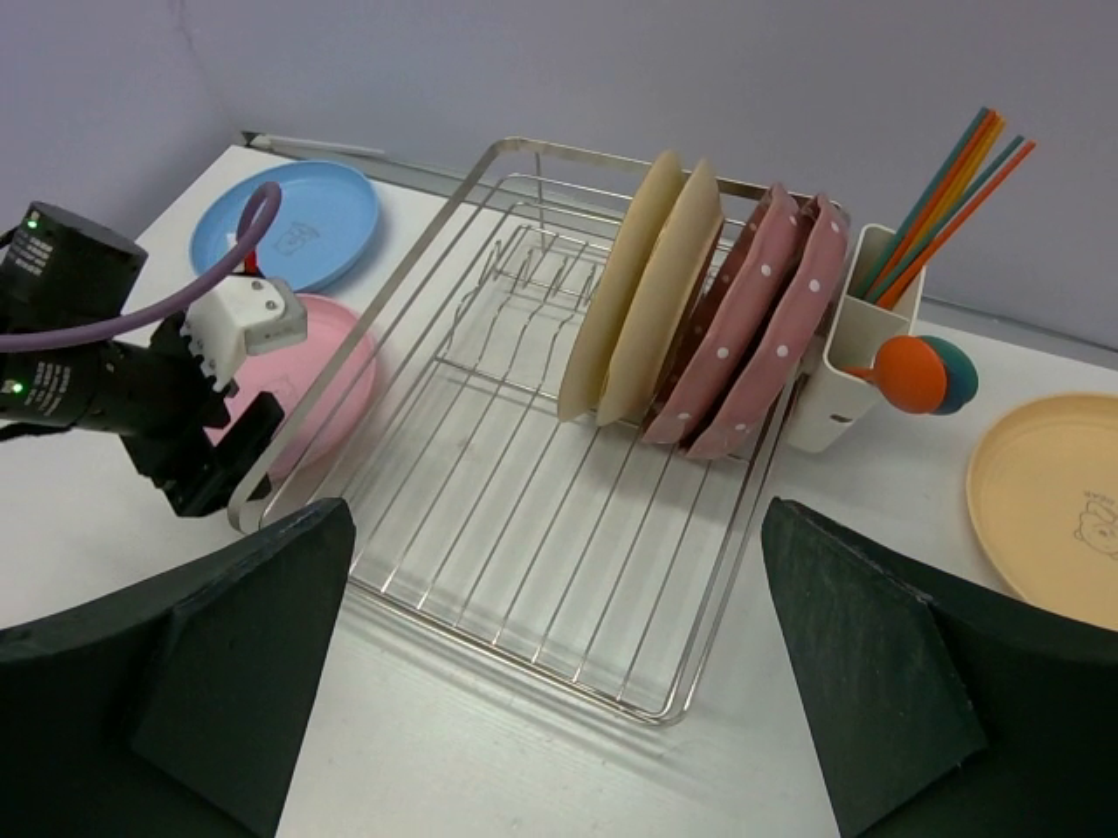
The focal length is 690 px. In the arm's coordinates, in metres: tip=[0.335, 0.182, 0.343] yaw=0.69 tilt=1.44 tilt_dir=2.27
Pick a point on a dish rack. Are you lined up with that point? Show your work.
Dish rack: at (568, 550)
Going straight down, the gripper lands at: (615, 745)
Offset right in the picture ≈ -0.028 m
Offset up in the picture ≈ 0.131 m
Picture right, in the arm's axes = (cos(yaw), sin(yaw)) = (cos(0.69), sin(0.69)) = (0.771, 0.637)
Picture up, in the arm's axes = (-sin(yaw), cos(yaw)) = (-0.637, 0.771)
Move = offset right · picture right + offset up · picture up = -0.028 · (0.771, 0.637) + 0.131 · (-0.637, 0.771) = (-0.105, 0.083) m
Goal = tip + move = (0.335, 0.182) + (-0.105, 0.083) = (0.230, 0.265) m
Length of the move = √((-0.105)² + 0.083²) = 0.134 m
Lined up (within 0.02 m)? 0.134 ≥ 0.02, so no
